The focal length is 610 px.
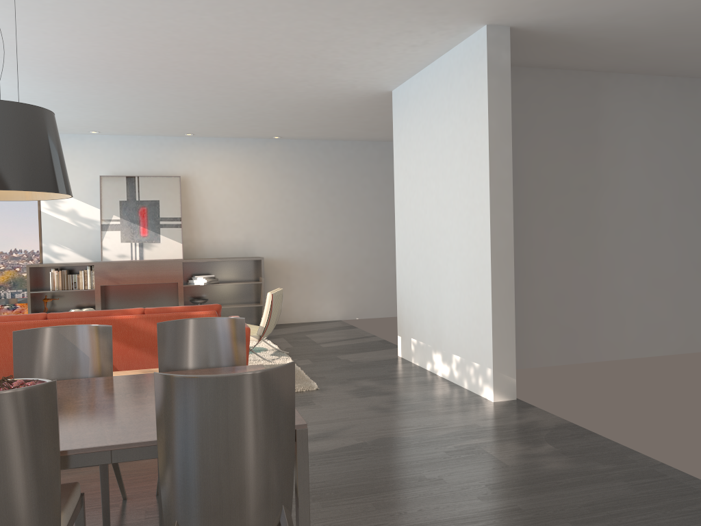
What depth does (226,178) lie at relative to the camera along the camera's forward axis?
397 inches

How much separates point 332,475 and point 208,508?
1.68m

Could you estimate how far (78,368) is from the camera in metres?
3.25

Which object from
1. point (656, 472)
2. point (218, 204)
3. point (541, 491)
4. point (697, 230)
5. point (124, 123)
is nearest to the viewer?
point (541, 491)

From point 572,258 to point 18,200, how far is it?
5423mm

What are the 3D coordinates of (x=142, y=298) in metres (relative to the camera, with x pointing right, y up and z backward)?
(-3.12, -0.61, -9.11)

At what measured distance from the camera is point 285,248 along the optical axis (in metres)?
10.4

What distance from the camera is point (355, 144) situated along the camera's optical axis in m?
10.7

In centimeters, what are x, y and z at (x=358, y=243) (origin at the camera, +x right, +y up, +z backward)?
(14, 25, -1075)

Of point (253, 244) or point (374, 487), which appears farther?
point (253, 244)

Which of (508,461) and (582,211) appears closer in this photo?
(508,461)

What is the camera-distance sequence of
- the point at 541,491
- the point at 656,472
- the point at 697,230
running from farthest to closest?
the point at 697,230
the point at 656,472
the point at 541,491

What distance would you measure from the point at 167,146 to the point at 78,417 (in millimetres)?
8012

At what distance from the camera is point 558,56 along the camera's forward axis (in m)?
5.97

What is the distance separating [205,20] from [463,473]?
3.82 meters

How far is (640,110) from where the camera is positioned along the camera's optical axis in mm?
6729

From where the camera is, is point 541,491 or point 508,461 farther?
point 508,461

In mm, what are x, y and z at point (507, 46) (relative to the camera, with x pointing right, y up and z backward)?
(1316, 1764, -5083)

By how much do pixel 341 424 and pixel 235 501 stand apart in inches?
103

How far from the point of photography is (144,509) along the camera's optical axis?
3194mm

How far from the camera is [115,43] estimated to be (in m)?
5.27

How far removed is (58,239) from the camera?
9.38 metres

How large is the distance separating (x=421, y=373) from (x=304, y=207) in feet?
16.1
